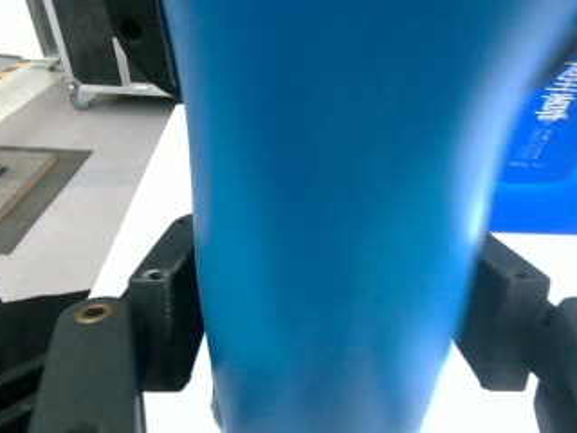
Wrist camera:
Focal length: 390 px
### Estimate the camera's range to the point at x=379, y=329. Use cm. Roughly is fine.
6 cm.

### Estimate the camera's range to the point at x=247, y=354. Use cm. Roughly is fine.
7 cm.

### Estimate the camera's range to the point at x=130, y=105. Use cm. Roughly is fine.
228 cm.

